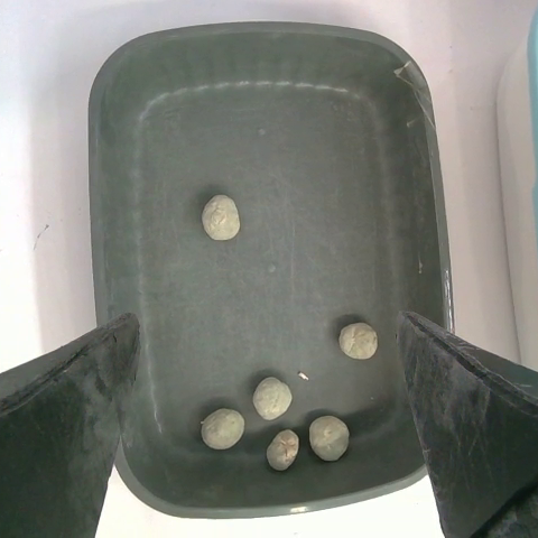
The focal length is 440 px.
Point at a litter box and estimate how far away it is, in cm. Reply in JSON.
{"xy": [304, 122], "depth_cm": 38.1}
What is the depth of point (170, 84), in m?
0.356
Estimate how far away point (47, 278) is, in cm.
35.5
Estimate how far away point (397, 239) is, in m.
0.380
